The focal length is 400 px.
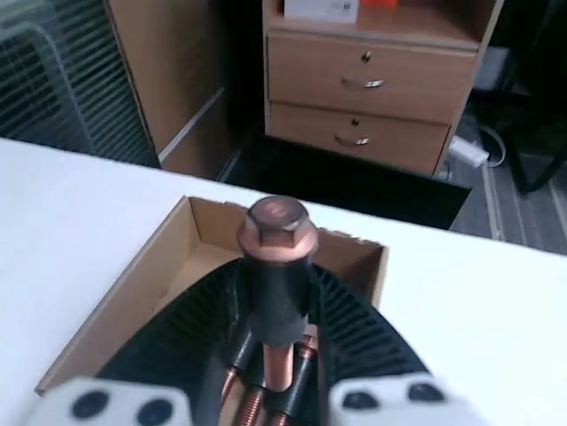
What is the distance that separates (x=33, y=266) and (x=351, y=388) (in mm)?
294

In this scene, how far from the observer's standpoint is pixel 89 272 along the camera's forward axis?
0.962 ft

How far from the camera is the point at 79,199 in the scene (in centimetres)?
34.4

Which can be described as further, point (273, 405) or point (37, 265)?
point (37, 265)

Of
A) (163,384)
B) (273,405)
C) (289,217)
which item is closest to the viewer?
(163,384)

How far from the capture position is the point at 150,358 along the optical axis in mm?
87

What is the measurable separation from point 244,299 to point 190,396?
0.161 ft

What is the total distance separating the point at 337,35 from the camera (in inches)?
38.27

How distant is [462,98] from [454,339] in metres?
0.87

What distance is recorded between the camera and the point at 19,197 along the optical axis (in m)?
0.34

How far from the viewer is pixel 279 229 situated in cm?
11.1

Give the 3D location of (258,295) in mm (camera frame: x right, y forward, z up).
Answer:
(-10, 124, -26)

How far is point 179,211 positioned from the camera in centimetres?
30.2

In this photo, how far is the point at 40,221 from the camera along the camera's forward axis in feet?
1.07

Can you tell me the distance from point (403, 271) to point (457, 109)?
841mm

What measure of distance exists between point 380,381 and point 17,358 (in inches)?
10.06

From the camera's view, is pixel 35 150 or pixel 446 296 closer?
pixel 446 296

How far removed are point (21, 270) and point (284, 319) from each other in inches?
9.97

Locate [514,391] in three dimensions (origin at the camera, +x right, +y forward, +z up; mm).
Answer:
(138, 248, -110)

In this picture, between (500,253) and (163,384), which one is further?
(500,253)

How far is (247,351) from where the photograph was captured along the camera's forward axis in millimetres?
248

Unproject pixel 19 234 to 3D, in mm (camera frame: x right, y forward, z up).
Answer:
(-214, 315, -17)

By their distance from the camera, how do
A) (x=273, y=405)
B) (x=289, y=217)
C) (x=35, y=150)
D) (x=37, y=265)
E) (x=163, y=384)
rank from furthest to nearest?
(x=35, y=150) > (x=37, y=265) > (x=273, y=405) > (x=289, y=217) > (x=163, y=384)
